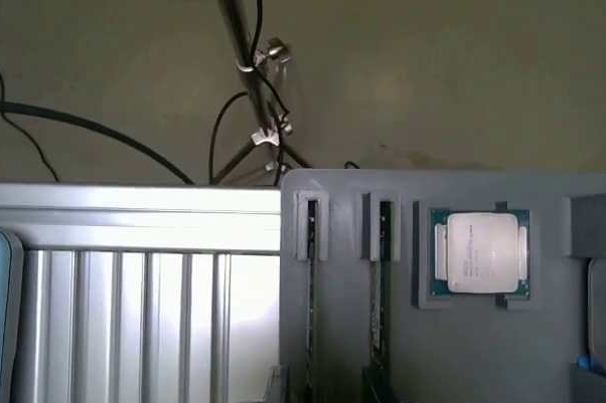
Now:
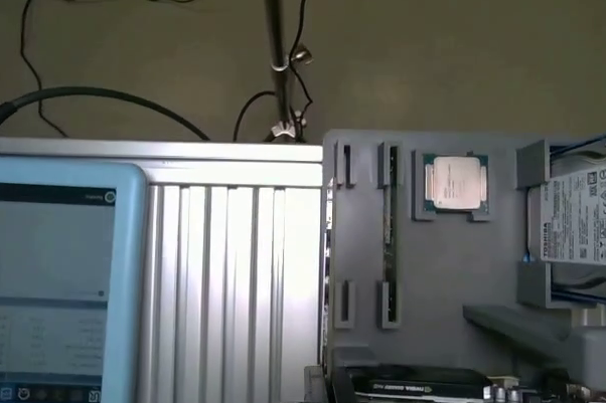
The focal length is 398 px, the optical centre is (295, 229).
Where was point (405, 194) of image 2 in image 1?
[403, 269]
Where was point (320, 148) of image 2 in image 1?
[278, 195]
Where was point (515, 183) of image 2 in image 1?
[568, 247]
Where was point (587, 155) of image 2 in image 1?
out of view
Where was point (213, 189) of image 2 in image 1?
[126, 255]
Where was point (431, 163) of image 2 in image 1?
[443, 223]
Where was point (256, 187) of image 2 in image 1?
[186, 252]
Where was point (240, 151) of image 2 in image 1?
[165, 198]
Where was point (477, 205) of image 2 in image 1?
[514, 287]
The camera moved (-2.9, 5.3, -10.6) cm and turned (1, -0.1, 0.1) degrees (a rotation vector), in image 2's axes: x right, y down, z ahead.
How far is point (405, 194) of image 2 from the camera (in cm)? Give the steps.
Same point in image 1: (403, 269)
Lens distortion: small
Corrected for the turn = (403, 269) rotated by (-1, 0.1, -0.1) degrees = (404, 276)
Disparity in y = 276 - 194 = 82 px
Pixels from centre = 276 - 229 = 47 px
Depth = (focal length * move down - pixels from centre * move ahead) / disparity = (398 * 5.3 - 47 * (-10.6)) / 82 = (2109.4 - (-498.2)) / 82 = 2607.6 / 82 = 31.8 cm
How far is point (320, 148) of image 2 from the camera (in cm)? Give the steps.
Same point in image 1: (278, 195)
Lens distortion: small
Corrected for the turn = (278, 195) rotated by (-1, 0.1, -0.1) degrees = (279, 202)
Disparity in y = 202 - 148 = 54 px
Pixels from centre = 202 - 229 = -27 px
Depth = (focal length * move down - pixels from centre * move ahead) / disparity = (398 * 5.3 - (-27) * (-10.6)) / 54 = (2109.4 - 286.2) / 54 = 1823.2 / 54 = 33.8 cm
